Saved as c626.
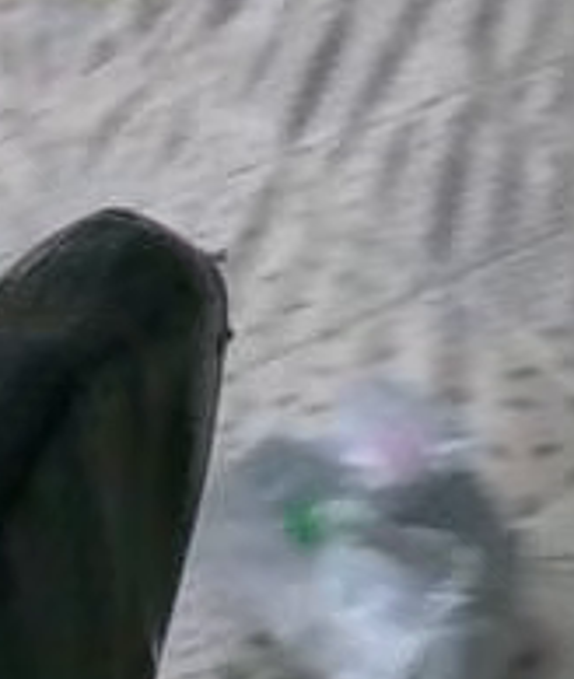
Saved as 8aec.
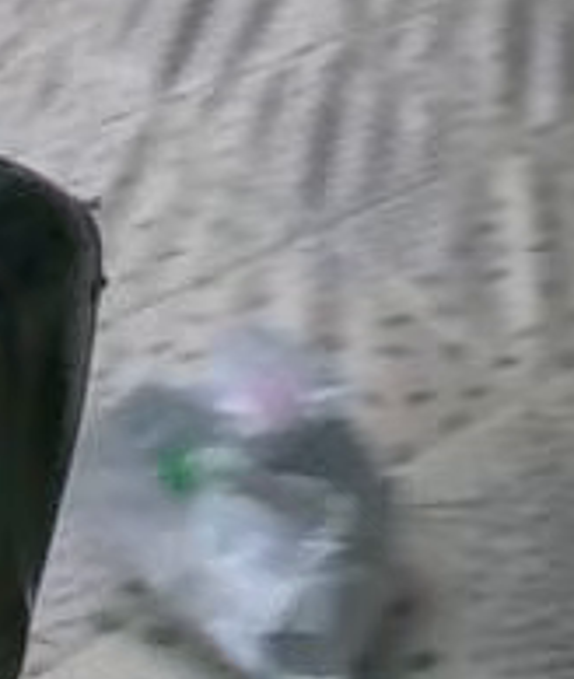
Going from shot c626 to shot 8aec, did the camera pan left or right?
right
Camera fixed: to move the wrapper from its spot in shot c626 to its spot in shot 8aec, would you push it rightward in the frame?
no
